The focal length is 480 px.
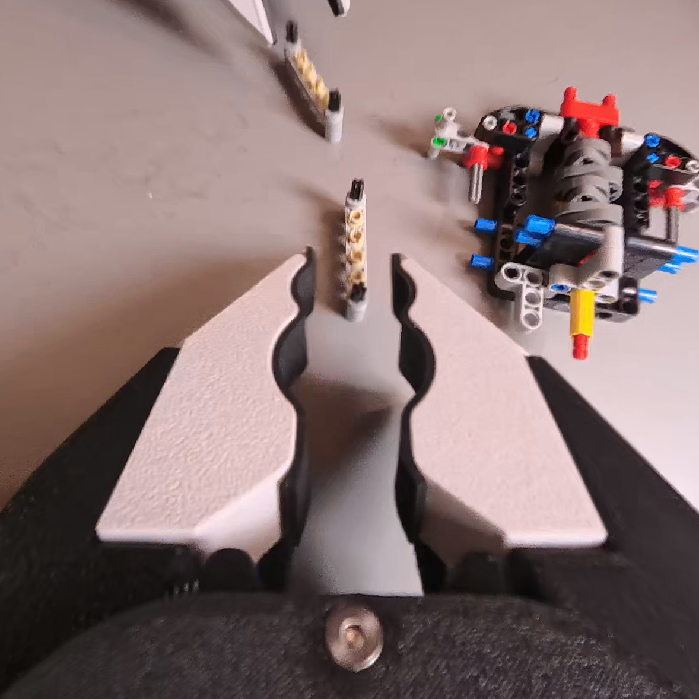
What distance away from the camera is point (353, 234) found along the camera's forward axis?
0.560ft

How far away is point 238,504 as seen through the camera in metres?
0.069

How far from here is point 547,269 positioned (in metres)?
0.169

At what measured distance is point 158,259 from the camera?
0.583 feet

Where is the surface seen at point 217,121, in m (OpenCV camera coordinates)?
(-0.056, -0.098, 0.196)

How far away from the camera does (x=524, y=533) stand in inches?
2.58

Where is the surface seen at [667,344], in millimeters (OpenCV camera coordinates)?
(121, -3, 181)

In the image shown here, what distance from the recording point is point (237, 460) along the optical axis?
0.245ft

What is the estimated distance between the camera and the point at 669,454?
0.170 metres

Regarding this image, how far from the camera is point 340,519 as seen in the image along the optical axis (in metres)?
0.157

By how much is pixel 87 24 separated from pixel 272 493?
242 millimetres
